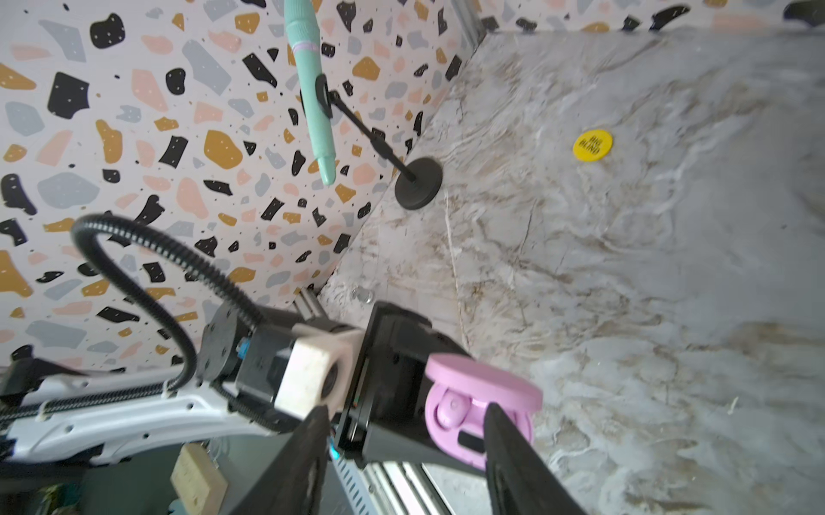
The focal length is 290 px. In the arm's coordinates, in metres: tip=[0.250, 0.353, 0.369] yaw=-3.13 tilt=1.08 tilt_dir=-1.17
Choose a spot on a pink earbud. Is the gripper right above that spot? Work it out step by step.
Pink earbud: at (453, 406)
Where the gripper would land: (570, 417)
Error right in the image ≈ -0.020 m
Error up in the image ≈ 0.005 m
Image right, in the arm's axes = (cos(yaw), sin(yaw)) = (cos(-3.13), sin(-3.13)) = (-1.000, -0.012)
Image up, in the arm's axes = (-sin(yaw), cos(yaw)) = (0.012, -1.000)
Move = error right · image right + error up · image up = -0.020 · (-1.000, -0.012) + 0.005 · (0.012, -1.000) = (0.020, -0.005) m
Target = tip + move = (0.250, 0.353) + (0.020, -0.005) = (0.270, 0.348) m
Length of the move = √(0.020² + (-0.005)²) = 0.021 m
Lined up (within 0.02 m)? 0.021 ≥ 0.02, so no
